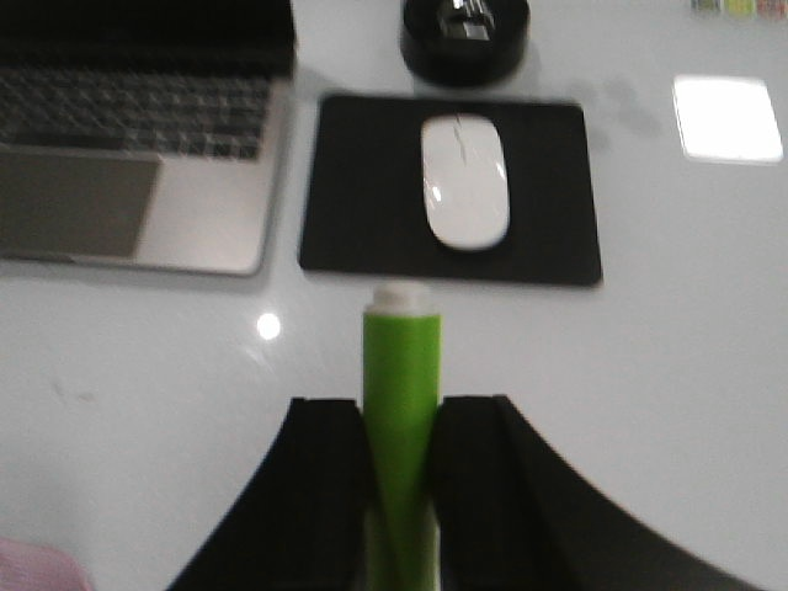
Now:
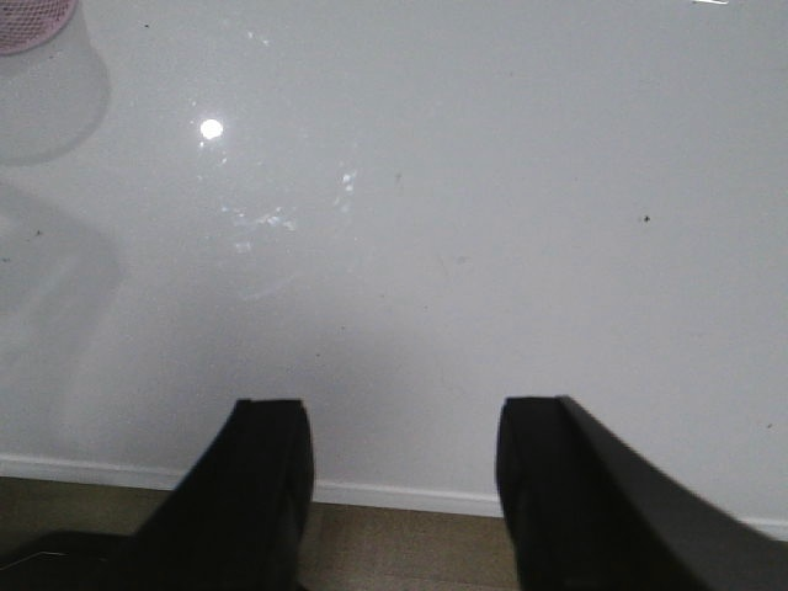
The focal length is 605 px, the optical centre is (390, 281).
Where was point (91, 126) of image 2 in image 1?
out of view
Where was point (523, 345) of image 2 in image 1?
out of view
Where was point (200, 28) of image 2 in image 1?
out of view
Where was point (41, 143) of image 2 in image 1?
out of view
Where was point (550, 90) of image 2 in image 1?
out of view
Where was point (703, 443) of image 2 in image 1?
out of view
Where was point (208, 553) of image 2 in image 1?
on the gripper
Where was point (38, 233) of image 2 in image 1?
out of view
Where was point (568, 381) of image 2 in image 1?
out of view
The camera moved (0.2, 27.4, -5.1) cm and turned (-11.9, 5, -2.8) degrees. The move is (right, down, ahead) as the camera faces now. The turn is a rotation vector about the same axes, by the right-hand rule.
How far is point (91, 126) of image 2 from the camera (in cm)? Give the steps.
Match in image 1: out of view, so can't triangulate
Depth: about 35.3 cm
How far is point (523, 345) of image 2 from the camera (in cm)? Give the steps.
Match in image 1: out of view, so can't triangulate
Depth: about 33.4 cm
